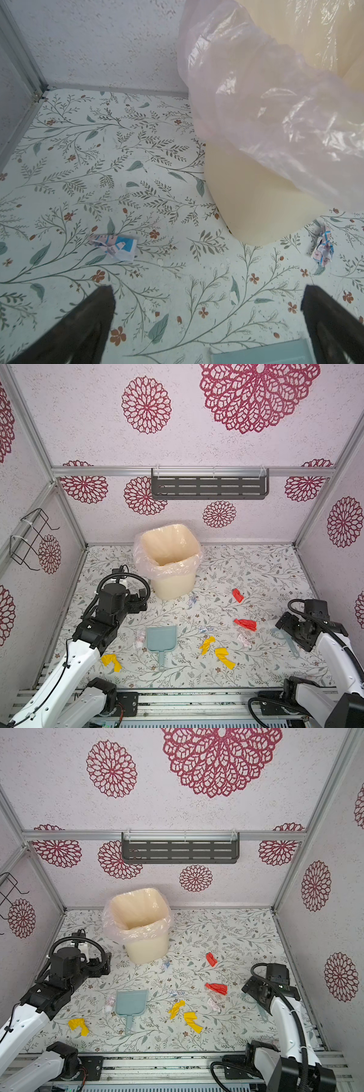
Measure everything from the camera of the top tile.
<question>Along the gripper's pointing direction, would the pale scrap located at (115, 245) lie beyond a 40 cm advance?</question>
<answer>No.</answer>
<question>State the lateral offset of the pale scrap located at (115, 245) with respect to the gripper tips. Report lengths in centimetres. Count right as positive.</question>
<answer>-12.9</answer>
